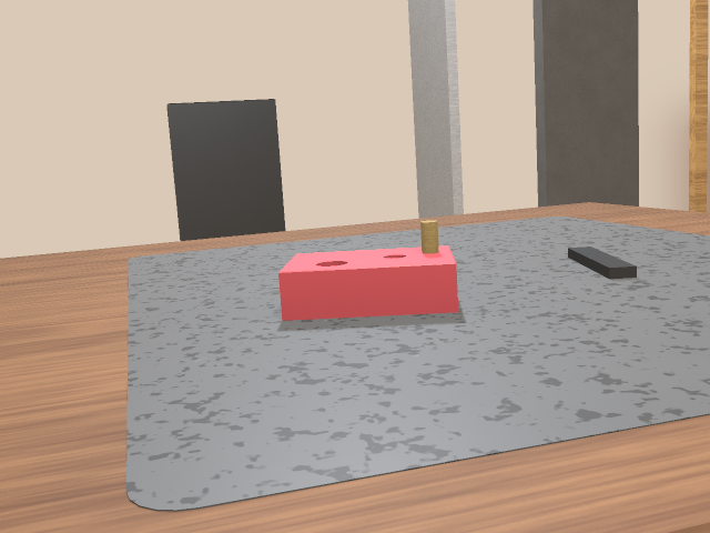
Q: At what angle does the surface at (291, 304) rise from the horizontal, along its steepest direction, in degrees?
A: 90°
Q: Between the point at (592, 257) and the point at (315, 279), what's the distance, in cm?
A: 16.6 cm
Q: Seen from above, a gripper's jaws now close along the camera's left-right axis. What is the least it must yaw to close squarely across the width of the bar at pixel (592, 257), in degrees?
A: 0°
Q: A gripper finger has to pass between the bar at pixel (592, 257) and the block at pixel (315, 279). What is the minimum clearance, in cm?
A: 7.7 cm
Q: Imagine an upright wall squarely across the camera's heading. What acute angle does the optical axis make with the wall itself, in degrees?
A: 81°
